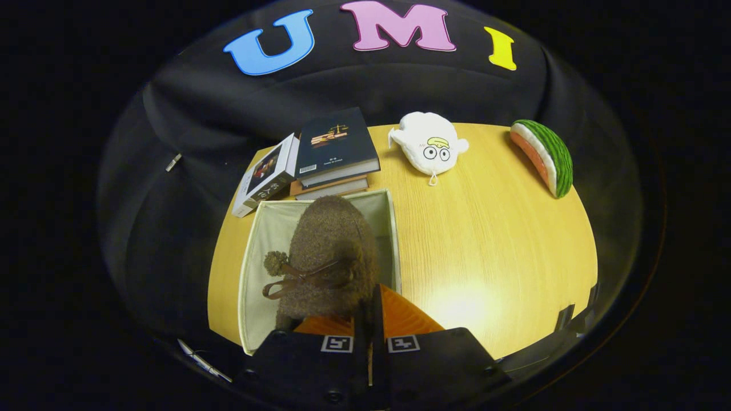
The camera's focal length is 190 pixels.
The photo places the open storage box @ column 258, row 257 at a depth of 21 cm.
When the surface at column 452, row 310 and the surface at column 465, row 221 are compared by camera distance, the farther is the surface at column 465, row 221.
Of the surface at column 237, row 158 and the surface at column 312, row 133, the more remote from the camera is the surface at column 237, row 158.
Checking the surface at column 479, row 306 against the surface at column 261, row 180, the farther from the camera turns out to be the surface at column 261, row 180.
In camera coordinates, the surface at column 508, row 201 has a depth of 36 cm.
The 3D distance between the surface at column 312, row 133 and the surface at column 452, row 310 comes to 54 cm.
